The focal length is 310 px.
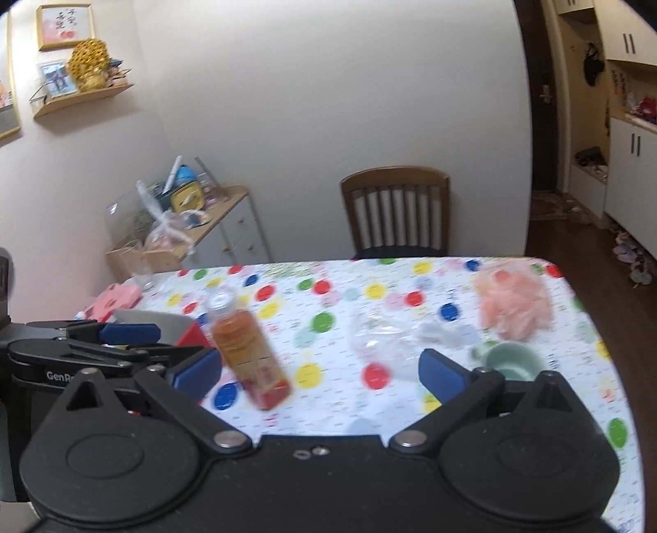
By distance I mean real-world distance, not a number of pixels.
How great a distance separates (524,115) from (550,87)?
185.5cm

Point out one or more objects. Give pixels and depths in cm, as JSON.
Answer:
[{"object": "dotted table", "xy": [410, 294], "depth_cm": 54.3}]

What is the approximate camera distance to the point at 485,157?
103.9 cm

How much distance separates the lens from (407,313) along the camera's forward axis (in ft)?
1.67

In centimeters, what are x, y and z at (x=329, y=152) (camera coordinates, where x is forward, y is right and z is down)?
(116.3, 2.9, -51.0)

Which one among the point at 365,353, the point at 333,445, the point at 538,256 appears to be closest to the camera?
the point at 333,445

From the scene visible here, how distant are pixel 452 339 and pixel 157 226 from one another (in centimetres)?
93.8

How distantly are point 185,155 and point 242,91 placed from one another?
414mm

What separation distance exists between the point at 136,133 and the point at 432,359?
1390 millimetres

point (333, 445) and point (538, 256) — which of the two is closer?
point (333, 445)

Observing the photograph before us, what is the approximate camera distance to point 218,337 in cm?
33.8

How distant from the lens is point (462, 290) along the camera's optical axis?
519 mm

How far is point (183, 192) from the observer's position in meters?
1.07

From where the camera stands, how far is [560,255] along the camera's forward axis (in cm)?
159.5

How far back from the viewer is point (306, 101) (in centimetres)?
105.3

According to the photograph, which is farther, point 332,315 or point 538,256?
point 538,256

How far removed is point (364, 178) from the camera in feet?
3.81

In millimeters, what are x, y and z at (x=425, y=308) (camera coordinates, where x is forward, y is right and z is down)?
(506, 178, 50)
